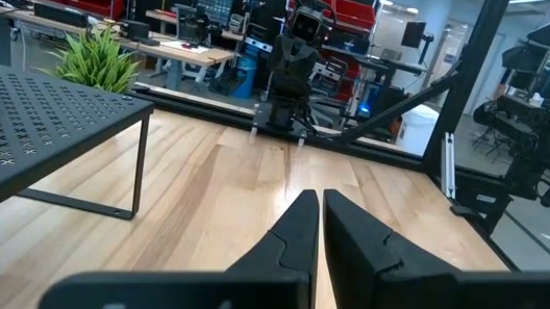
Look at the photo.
**Which object, the spot at (226, 206) or the spot at (463, 165), has more distance to the camera?**
That's the spot at (463, 165).

**How far is the spot at (180, 44) from where the picture was taken in cm?**
It's about 251.2 centimetres away.

**What's the z-distance of the spot at (456, 73) from the camera in cm?**
Looks like 69.0 centimetres.

**Let me know whether the spot at (274, 95) is farther from the camera than 40 centimetres. Return a boolean.**
true

**Depth estimate for the spot at (476, 250), please. (in cm)**
Around 49.9 centimetres.

**Can you measure the spot at (274, 95) to the spot at (226, 206) in cm?**
About 36.5 centimetres, straight-line.

**Determine whether the spot at (79, 251) is located at a distance greater than 50 centimetres from the camera. Return a boolean.**
false

